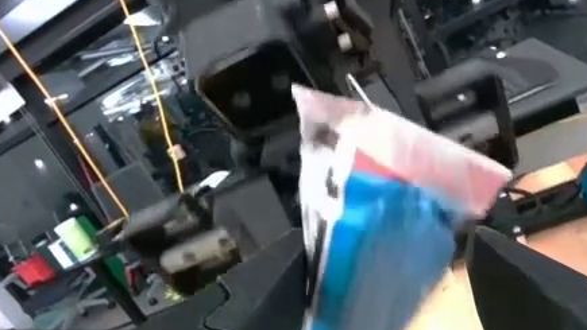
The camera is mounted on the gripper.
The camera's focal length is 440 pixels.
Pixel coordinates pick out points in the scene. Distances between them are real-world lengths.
The Euclidean distance from the spot at 145,34 to the spot at 211,30 measures 373 cm.
Comparing the spot at 211,30 with the spot at 30,319, the object at greater depth is the spot at 30,319.
In the real scene, the spot at 41,94 and the spot at 7,86 are separated by 24 cm, point to point.
Along the optical axis, the spot at 145,34 is offset behind the spot at 416,183 by 352 cm.
The spot at 7,86 is at a depth of 382 cm.
